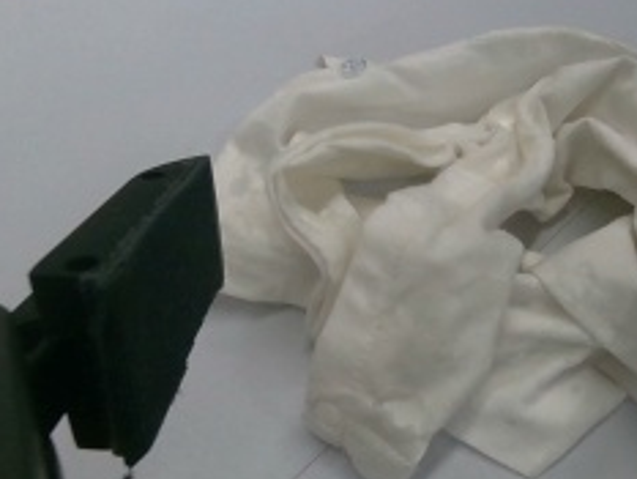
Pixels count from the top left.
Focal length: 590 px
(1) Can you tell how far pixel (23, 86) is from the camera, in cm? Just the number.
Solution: 28.6
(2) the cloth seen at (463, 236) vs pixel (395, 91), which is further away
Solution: pixel (395, 91)
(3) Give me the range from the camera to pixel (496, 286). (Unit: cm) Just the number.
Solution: 19.3
